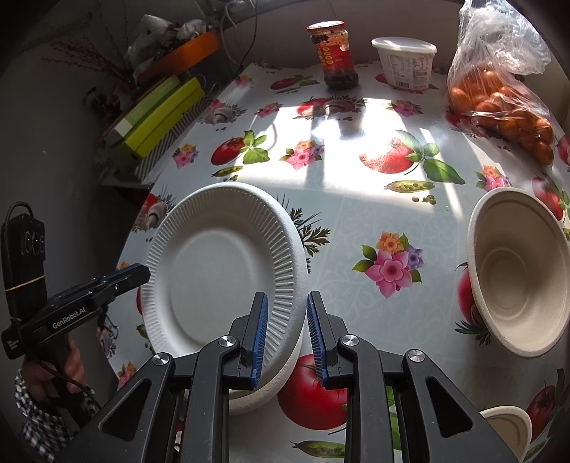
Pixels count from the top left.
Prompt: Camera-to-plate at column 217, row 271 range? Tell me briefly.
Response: Roughly 170 mm from the viewpoint.

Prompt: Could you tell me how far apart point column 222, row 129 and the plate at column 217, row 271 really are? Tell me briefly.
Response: About 339 mm.

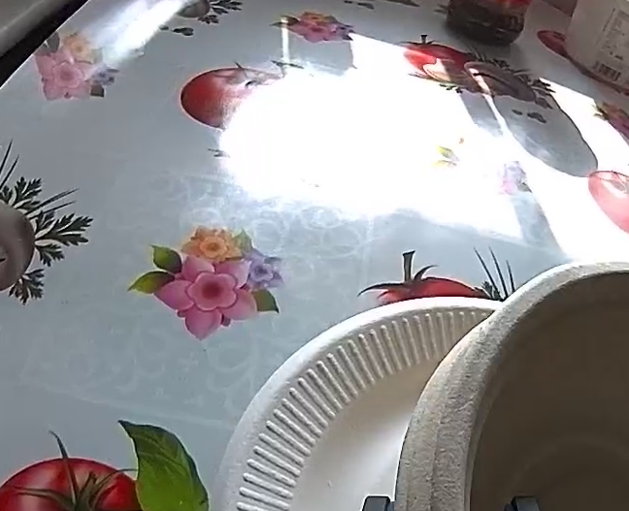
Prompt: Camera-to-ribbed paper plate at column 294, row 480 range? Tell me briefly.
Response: Roughly 161 mm from the viewpoint.

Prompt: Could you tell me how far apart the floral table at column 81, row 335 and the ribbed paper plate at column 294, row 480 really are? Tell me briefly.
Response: About 104 mm.

